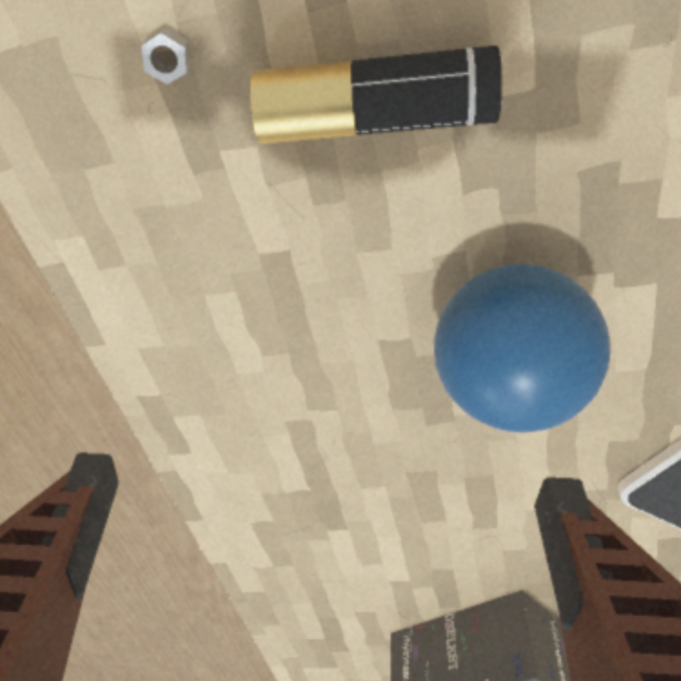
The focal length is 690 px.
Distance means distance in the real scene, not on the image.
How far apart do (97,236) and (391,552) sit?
229 millimetres

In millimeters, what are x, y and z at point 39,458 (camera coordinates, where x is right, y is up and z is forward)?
(-655, -257, 1462)

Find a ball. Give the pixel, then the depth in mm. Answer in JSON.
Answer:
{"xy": [522, 347], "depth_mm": 211}

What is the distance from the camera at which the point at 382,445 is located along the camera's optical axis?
12.56 inches

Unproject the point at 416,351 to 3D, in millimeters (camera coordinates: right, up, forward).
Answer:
(30, -4, 280)

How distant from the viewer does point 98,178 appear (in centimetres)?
23.5

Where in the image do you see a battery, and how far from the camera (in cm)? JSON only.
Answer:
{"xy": [378, 95], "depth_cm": 19.2}

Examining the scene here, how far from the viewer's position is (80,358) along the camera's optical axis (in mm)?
1258

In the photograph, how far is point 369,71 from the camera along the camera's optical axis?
19.3 centimetres

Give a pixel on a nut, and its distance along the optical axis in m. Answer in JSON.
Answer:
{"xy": [160, 68], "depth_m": 0.206}

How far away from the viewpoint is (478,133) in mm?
220

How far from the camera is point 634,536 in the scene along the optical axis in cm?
35.2

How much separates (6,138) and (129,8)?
0.216 feet

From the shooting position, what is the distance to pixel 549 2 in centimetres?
19.4

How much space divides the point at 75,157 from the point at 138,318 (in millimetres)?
72

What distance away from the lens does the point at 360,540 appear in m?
0.370
